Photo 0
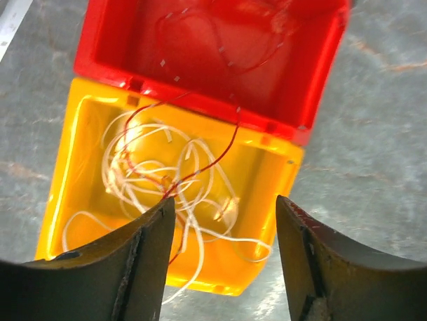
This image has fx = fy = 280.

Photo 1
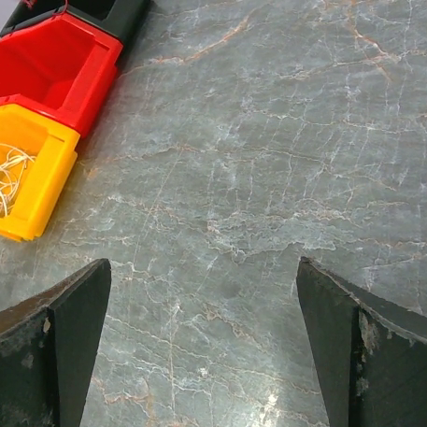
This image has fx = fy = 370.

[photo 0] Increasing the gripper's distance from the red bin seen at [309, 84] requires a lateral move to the left.
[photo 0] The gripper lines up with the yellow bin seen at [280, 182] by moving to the right.
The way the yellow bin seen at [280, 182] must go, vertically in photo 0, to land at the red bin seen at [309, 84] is up.
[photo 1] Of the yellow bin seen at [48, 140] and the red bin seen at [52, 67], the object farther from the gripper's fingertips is the red bin.
